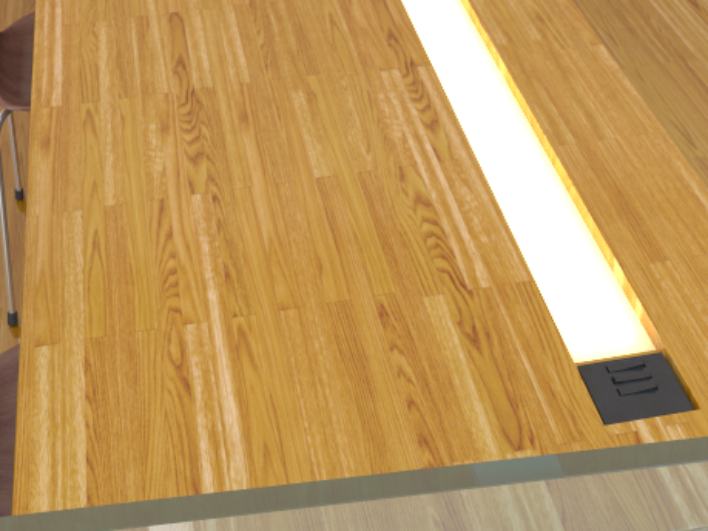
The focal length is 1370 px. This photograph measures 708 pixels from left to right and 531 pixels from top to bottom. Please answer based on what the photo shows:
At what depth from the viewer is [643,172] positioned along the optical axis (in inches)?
61.6

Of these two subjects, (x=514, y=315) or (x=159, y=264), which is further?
(x=159, y=264)

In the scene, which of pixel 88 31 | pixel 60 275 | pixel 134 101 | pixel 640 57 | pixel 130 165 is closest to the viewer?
pixel 60 275

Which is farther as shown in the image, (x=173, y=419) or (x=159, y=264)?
(x=159, y=264)

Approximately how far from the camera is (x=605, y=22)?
2.58 metres

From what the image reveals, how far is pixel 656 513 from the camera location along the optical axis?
0.97m

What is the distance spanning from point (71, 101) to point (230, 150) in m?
0.26

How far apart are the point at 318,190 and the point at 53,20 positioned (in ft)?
2.03

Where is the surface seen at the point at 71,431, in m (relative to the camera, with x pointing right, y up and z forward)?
(-0.26, -0.15, 1.26)

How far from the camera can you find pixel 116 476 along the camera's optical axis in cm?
121

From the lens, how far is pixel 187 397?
1290 mm

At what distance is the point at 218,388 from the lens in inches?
51.1

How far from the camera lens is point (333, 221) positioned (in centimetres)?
152

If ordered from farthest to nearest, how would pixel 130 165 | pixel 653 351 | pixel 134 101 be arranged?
pixel 134 101
pixel 130 165
pixel 653 351

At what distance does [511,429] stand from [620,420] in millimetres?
102

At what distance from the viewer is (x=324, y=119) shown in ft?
5.58

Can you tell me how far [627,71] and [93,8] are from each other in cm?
96

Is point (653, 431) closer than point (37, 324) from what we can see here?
Yes

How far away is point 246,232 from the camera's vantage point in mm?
1508

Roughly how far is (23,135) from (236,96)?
130cm

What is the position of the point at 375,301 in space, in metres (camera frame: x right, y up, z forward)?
(0.02, -0.04, 1.39)

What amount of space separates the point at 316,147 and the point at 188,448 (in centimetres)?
52

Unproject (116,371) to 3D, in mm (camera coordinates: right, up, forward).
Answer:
(-227, -101, 1327)
